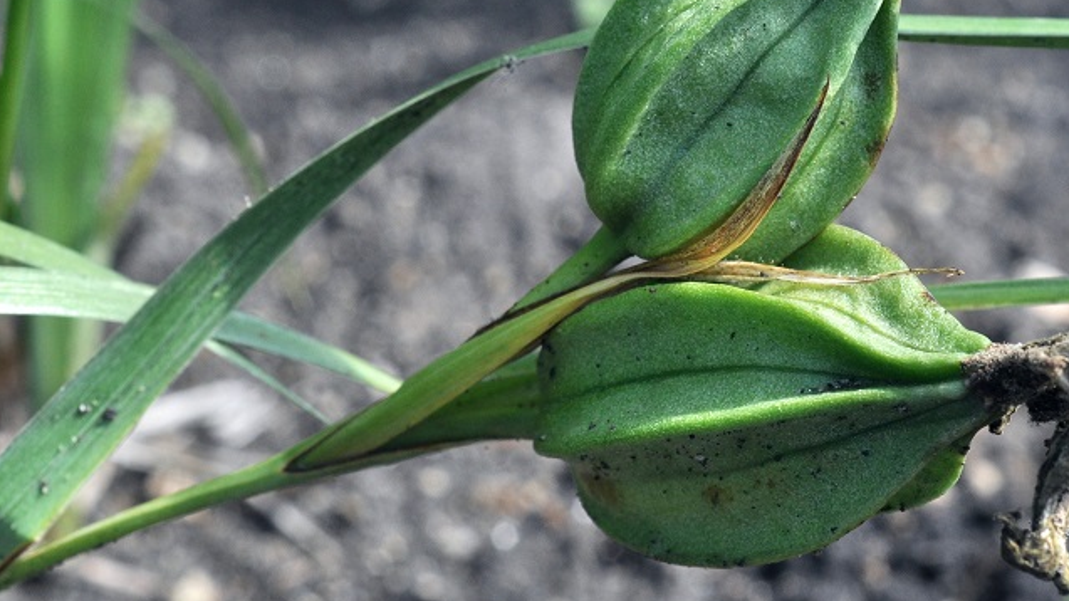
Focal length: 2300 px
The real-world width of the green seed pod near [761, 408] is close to 0.8 in.
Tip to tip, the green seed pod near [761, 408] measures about 1.4 in.
